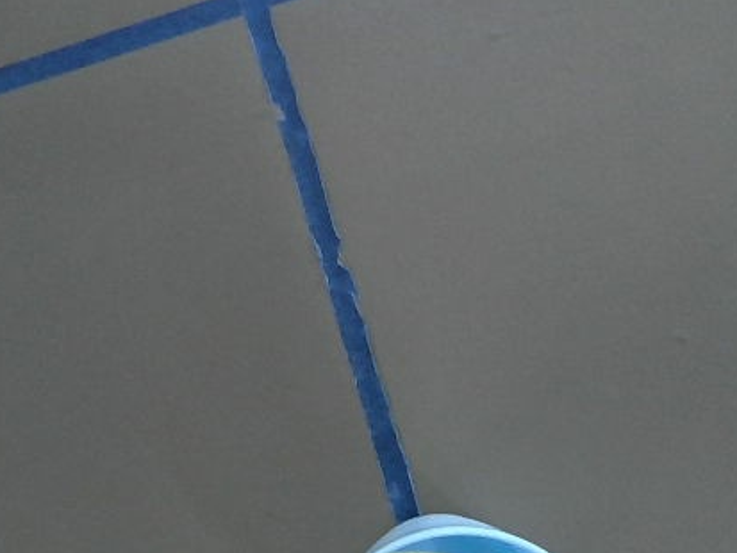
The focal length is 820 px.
> In the actual world, pixel column 50, row 541 is how far from pixel column 559, row 65 in centimetres?
24.5 cm
> Pixel column 434, row 518 is how far from the camera in centimetres?
27.2 cm
> distance from camera to pixel column 327, row 4 in centimetres?
30.3 cm
